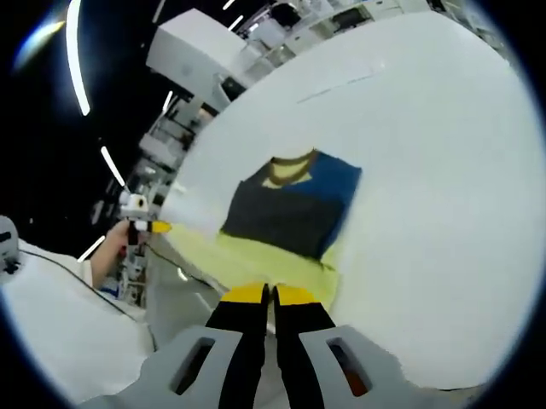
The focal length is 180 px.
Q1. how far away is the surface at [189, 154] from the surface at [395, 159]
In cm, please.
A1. Approx. 183.5 cm.

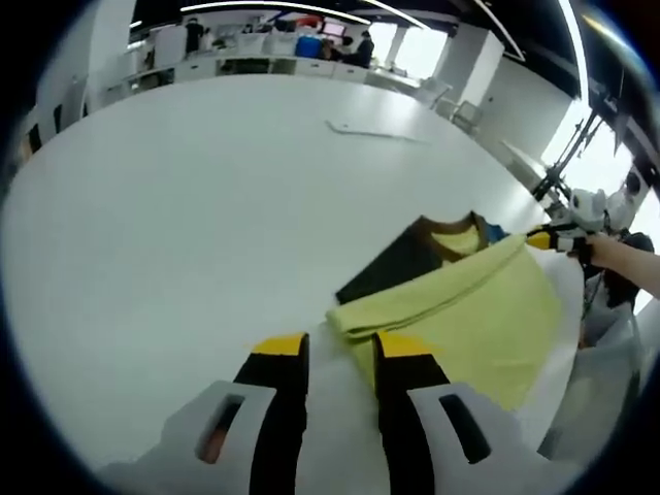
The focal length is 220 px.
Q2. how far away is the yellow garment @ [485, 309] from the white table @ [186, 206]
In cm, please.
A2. Approx. 30.9 cm.

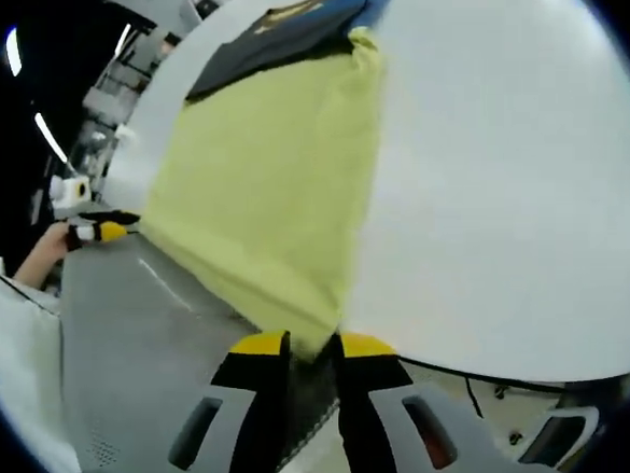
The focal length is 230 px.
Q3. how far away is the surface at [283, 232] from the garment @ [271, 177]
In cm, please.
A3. Approx. 4.4 cm.

